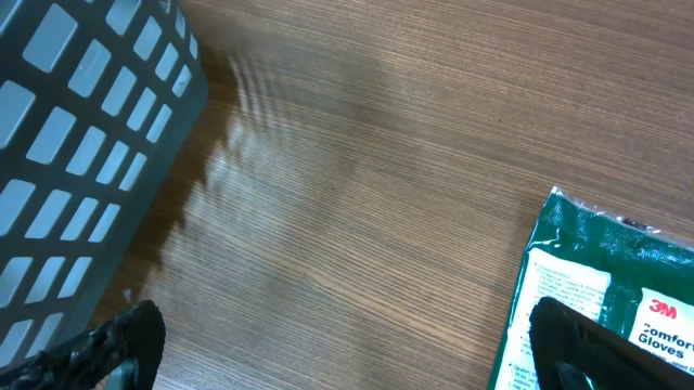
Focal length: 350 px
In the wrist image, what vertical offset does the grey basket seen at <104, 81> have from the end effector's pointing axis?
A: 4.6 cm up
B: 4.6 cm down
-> A: 4.6 cm up
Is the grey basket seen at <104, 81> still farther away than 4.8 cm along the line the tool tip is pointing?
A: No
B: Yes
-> B: Yes
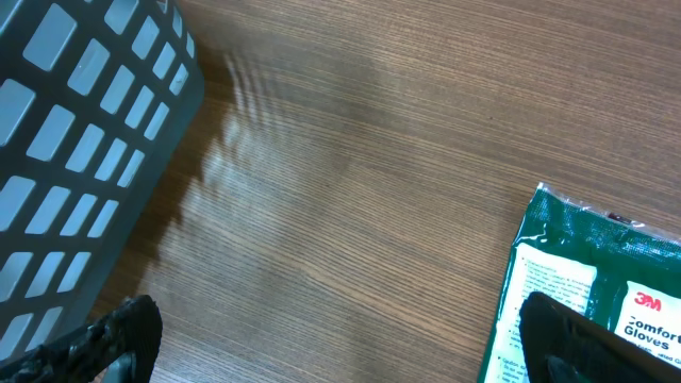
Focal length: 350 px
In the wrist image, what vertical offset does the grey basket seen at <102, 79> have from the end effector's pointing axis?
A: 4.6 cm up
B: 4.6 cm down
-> A: 4.6 cm up
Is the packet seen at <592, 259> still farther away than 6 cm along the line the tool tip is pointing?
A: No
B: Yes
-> B: Yes
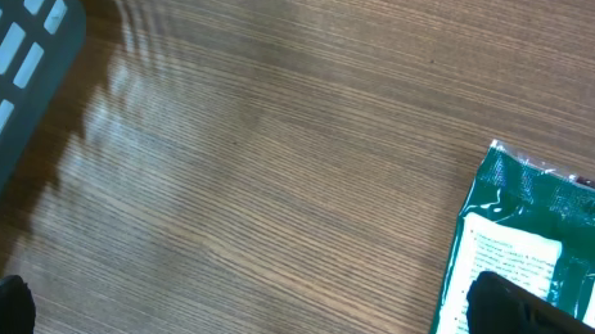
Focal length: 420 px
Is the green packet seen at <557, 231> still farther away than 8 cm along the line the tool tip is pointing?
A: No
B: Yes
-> B: Yes
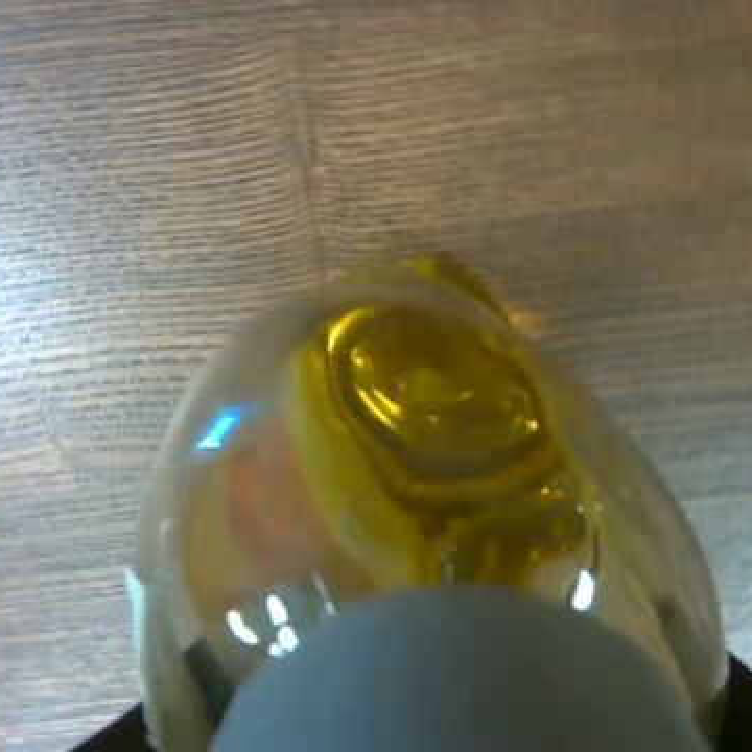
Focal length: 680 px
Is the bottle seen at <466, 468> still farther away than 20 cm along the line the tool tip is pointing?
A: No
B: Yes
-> A: No
